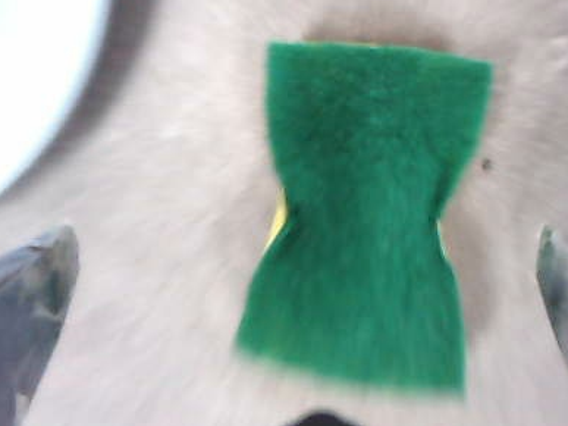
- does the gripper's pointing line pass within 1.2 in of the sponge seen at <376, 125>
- Yes
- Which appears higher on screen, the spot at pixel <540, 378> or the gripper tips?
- The gripper tips
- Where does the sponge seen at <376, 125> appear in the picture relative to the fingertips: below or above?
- Above
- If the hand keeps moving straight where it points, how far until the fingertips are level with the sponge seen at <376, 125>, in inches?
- 2.3 in
